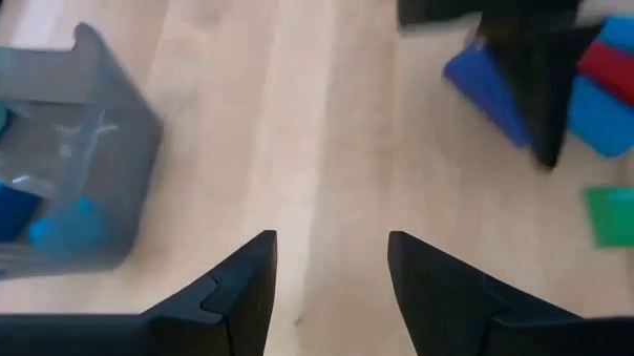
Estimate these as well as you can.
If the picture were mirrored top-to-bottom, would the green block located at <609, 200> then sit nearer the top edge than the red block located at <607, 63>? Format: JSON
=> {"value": "yes"}
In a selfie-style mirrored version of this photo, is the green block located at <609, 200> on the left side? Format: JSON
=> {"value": "yes"}
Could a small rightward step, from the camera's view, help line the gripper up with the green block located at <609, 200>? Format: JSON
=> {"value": "yes"}
